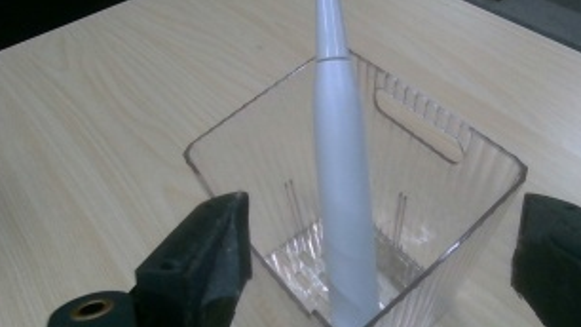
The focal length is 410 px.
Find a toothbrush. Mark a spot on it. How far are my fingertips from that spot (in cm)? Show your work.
Where the fingertips would meet: pixel (377, 214), depth ≈ 11.2 cm
Toothbrush: pixel (340, 198), depth ≈ 18.1 cm
Forward = object depth - fingertip depth = 18.1 - 11.2 = 6.9 cm
Right of the fingertips ≈ -1.1 cm
Down from the fingertips ≈ -0.3 cm
Total distance = √(forward² + right² + down²) = √(6.9² + (-1.1)² + (-0.3)²) = 7.0 cm
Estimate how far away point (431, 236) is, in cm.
21.8
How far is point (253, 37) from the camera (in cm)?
39.5
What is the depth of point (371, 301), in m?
0.189
